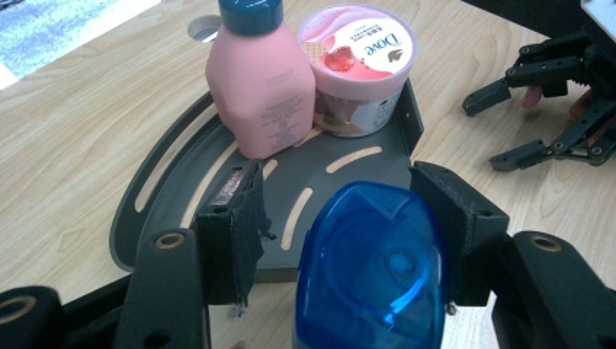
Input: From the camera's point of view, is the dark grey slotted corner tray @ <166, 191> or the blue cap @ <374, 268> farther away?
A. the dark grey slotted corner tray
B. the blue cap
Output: A. the dark grey slotted corner tray
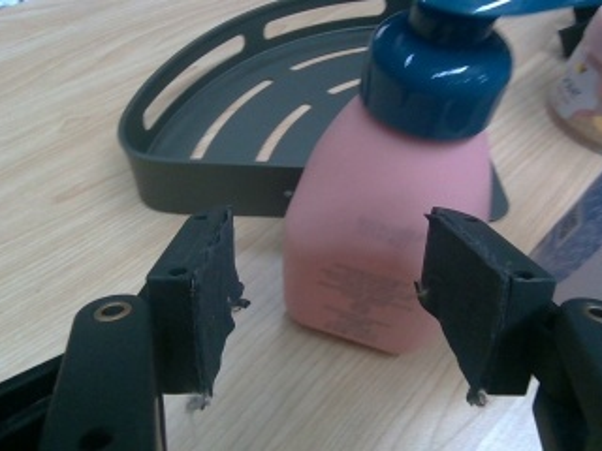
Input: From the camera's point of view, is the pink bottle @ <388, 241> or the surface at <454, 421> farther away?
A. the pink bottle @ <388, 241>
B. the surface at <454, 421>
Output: B. the surface at <454, 421>
